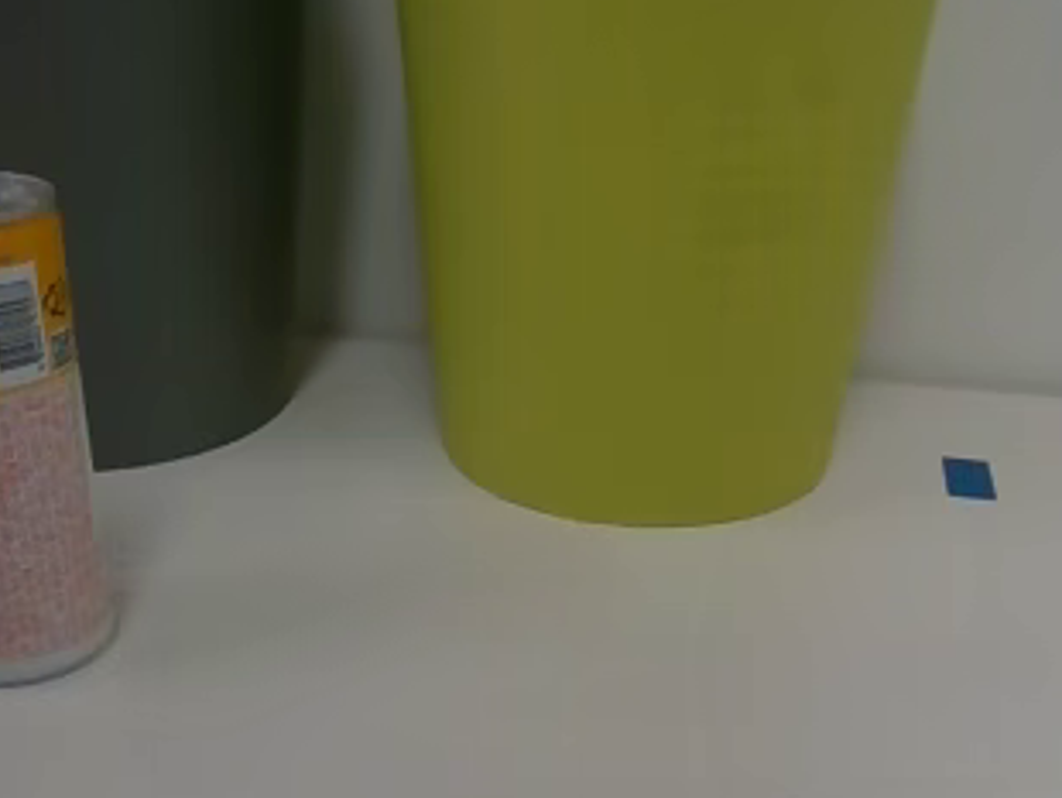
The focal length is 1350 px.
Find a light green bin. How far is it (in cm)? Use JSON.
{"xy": [656, 135], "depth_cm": 41.3}
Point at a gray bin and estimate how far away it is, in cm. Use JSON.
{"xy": [142, 11], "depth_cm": 43.3}
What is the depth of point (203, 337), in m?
0.505
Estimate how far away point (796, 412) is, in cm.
48.9
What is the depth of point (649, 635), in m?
0.425
